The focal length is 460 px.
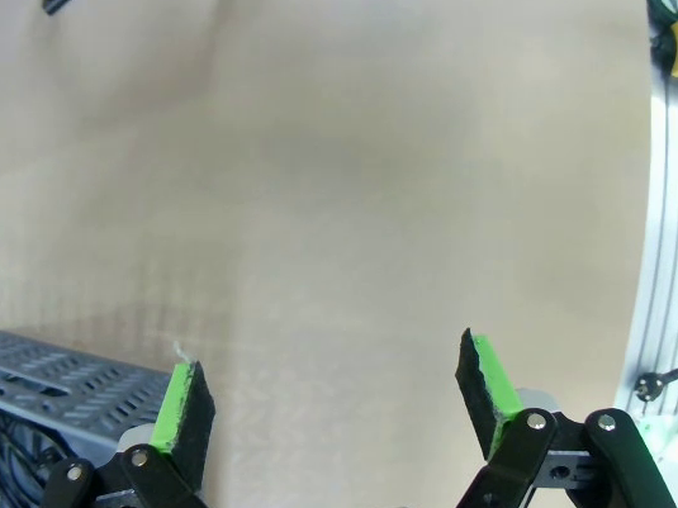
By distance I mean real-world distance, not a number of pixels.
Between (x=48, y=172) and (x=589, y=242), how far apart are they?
0.40 meters

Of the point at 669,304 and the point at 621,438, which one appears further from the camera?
the point at 669,304

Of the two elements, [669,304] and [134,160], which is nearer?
[134,160]

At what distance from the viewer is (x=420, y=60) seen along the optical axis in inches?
11.45

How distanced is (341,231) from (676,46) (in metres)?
0.48

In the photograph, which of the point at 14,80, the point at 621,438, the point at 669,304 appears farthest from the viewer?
the point at 669,304

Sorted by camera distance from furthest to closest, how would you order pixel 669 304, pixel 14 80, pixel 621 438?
pixel 669 304 → pixel 14 80 → pixel 621 438

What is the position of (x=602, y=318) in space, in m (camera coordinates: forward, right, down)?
(0.302, 0.196, 0.049)

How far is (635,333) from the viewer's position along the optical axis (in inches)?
17.81

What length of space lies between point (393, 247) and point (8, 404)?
246 millimetres

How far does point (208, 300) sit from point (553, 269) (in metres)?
0.24

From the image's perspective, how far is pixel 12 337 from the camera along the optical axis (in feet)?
0.94

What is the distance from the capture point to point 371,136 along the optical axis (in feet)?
0.96

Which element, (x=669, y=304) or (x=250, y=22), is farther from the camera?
(x=669, y=304)

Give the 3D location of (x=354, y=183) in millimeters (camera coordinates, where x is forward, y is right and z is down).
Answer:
(295, 10, -46)

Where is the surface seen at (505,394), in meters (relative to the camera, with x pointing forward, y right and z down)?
(0.106, 0.041, 0.035)

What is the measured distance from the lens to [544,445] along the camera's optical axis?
85mm

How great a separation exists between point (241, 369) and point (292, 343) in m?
0.04

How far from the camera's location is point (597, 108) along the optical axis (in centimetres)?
29.4

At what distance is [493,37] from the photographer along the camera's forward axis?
0.953 feet

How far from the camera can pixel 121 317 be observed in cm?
29.8

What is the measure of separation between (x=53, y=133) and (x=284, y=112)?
17.8cm

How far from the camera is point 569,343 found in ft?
0.99
